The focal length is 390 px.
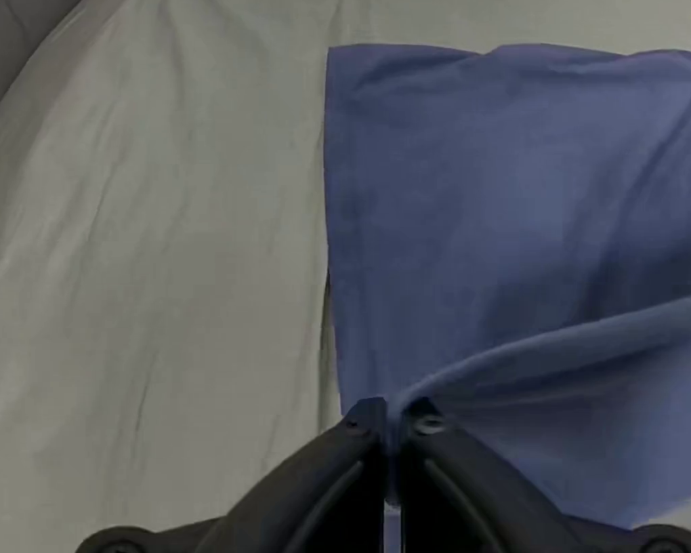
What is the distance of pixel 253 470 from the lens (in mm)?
185

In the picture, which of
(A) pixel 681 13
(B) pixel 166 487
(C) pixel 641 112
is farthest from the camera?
(A) pixel 681 13

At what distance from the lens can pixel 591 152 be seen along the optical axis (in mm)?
225

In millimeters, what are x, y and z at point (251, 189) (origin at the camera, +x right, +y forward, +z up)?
(-64, 250, 57)

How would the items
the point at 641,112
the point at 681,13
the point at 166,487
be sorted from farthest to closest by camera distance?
the point at 681,13
the point at 641,112
the point at 166,487

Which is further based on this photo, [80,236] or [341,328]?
[80,236]

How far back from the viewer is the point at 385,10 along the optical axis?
0.319m

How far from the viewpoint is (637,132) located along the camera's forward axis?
0.227m

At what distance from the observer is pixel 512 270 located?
0.202 m

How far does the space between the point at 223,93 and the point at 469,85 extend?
0.205 m

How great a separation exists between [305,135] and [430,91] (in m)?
0.100

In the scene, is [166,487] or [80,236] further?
[80,236]

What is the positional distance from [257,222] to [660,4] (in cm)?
57.8

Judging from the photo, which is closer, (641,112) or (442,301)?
(442,301)

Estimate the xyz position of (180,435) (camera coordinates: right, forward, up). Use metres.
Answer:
(-0.094, 0.197, -0.090)

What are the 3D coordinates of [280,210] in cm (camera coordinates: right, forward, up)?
(-4.1, 24.0, 4.1)

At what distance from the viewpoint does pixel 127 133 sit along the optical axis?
0.297 m

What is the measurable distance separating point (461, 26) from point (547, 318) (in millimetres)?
277

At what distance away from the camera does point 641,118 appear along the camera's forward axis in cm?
23.2

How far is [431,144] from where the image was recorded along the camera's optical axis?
0.799 ft

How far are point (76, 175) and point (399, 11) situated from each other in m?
0.342

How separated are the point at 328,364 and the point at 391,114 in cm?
17.7

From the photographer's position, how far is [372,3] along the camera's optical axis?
0.327m
